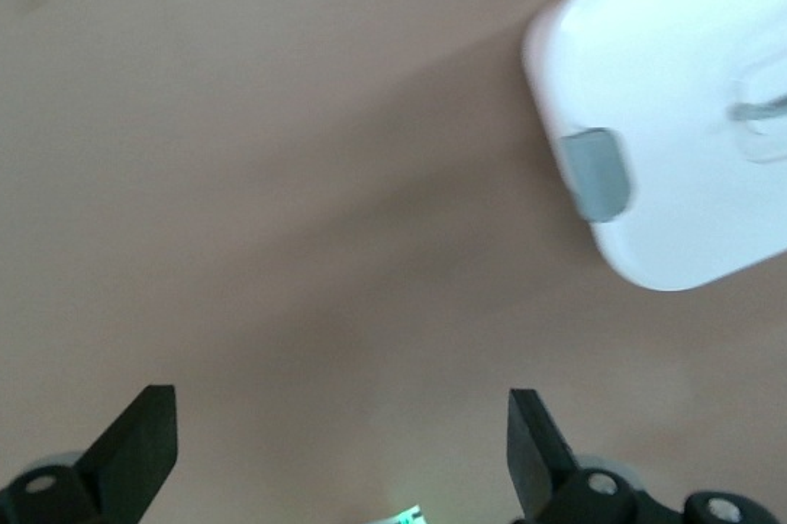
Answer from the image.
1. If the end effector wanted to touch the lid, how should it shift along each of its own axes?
0.204 m to the right / 0.119 m up / 0.204 m forward.
